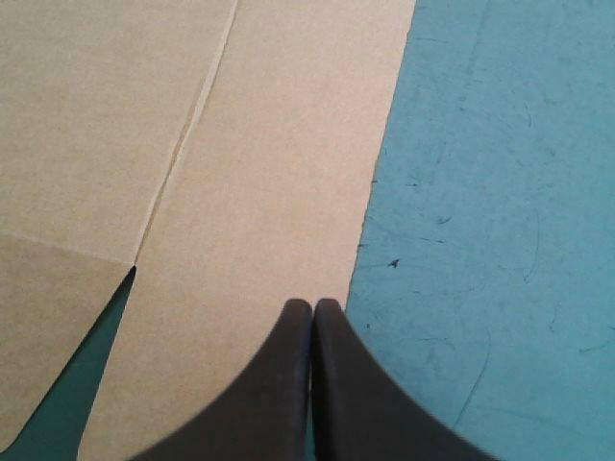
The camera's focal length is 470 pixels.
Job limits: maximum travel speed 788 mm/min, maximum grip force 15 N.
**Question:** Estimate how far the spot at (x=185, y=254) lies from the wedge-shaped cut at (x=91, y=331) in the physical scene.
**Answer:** 5.5cm

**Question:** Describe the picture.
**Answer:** Dark gripper fingers point at the edge of a creased piece of brown cardboard lying on a scuffed blue-green surface.

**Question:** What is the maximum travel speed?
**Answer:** The maximum travel speed is 788 mm/min.

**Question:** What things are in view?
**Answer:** Cardboard, a scuffed blue-green surface, dark gripper fingers

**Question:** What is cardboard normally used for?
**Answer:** Making boxes and packaging

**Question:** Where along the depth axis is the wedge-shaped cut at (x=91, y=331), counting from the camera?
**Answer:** 22.3cm

